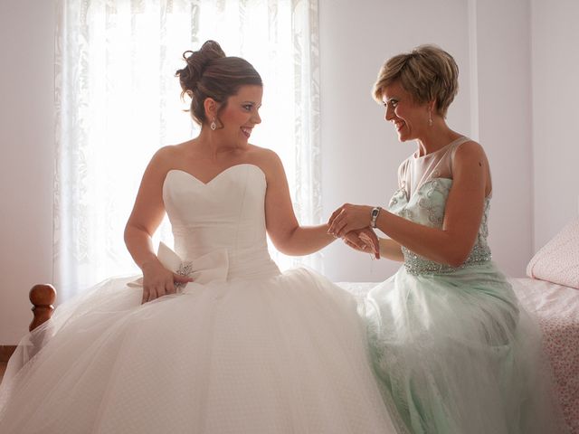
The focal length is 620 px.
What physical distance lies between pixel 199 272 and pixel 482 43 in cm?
308

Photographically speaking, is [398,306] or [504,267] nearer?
[398,306]

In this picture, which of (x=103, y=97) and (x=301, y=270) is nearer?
(x=301, y=270)

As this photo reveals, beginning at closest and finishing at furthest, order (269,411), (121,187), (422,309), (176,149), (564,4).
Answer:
(269,411), (422,309), (176,149), (564,4), (121,187)

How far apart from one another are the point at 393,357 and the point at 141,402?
612 millimetres

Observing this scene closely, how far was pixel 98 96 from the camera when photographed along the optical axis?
4.38 m

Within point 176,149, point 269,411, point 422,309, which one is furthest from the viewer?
point 176,149

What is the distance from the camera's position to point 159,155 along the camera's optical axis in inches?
82.7

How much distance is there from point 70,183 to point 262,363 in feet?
11.0

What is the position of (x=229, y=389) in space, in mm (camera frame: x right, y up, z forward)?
(-124, -354, 1282)

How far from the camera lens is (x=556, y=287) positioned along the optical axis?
2.72 metres

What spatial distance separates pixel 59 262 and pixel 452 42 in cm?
313

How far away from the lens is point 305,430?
1.25 meters

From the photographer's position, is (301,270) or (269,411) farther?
(301,270)

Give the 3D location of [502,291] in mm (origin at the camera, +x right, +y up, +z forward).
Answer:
(627, -220, 1834)

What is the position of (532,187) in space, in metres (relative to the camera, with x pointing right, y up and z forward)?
(1.61, 0.20, 4.14)

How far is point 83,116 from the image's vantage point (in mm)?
4312

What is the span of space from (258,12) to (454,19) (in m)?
1.37

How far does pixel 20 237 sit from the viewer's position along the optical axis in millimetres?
4461

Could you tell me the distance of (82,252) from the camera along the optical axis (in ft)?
14.1

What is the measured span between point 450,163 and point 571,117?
2073 mm

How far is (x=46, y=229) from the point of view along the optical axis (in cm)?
445

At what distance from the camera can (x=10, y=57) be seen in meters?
4.47
